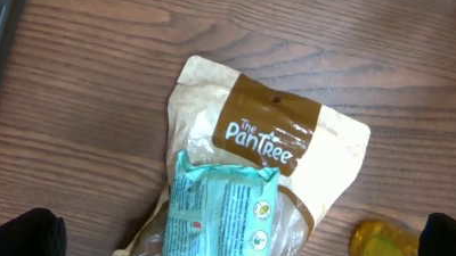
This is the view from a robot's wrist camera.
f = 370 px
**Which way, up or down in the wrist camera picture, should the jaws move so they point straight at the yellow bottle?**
down

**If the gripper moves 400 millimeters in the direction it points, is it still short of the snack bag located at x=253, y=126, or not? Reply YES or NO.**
NO

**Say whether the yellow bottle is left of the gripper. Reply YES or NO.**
NO

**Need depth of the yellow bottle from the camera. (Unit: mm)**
264 millimeters

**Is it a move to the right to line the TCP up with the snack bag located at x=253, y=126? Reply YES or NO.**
YES

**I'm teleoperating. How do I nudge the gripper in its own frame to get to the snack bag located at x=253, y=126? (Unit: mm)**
13 millimeters to the right / 64 millimeters down / 164 millimeters forward

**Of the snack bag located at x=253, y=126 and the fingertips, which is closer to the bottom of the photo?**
the fingertips

